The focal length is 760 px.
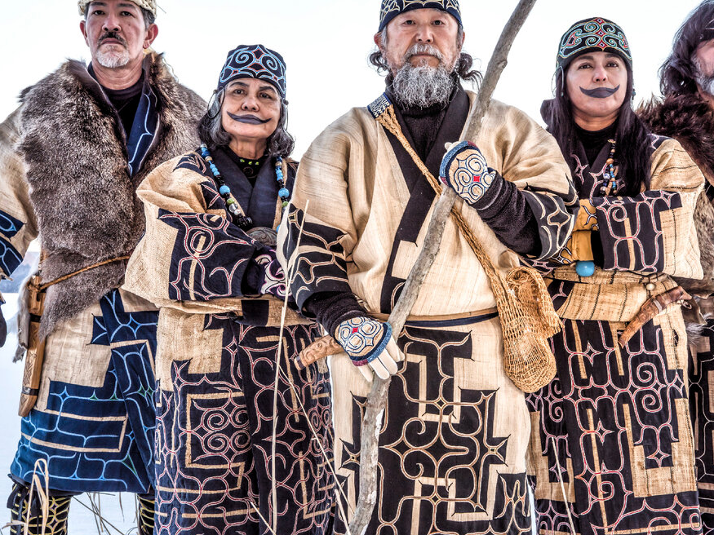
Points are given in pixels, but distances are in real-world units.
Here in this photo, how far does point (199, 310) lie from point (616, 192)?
4.26 feet

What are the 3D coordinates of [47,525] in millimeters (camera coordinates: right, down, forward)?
(-1032, 864, 2609)

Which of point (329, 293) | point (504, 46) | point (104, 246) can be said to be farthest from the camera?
point (104, 246)

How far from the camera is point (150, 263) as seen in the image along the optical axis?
235cm

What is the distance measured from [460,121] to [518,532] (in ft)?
3.46

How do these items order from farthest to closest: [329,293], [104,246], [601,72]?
[104,246] > [601,72] > [329,293]

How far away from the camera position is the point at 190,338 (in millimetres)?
2329

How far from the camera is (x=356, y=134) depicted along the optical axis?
2.00m

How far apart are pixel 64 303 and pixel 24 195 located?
49 cm

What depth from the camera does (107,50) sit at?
286 cm

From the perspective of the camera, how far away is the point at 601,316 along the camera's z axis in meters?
2.19

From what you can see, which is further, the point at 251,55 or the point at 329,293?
the point at 251,55

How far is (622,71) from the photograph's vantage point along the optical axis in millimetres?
2324

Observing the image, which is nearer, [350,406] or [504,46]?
[504,46]

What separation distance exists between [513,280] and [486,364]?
222 mm

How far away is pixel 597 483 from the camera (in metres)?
2.10

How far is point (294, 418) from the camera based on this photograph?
2.33 m

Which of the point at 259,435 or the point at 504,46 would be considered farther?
the point at 259,435

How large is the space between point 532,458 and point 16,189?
209 centimetres

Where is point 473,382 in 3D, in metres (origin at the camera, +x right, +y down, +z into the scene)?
(0.29, 0.29, 1.88)

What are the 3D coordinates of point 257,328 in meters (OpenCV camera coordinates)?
(-0.30, 0.19, 2.34)

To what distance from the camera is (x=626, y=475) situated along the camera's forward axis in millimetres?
2097

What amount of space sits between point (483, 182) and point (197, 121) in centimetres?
165
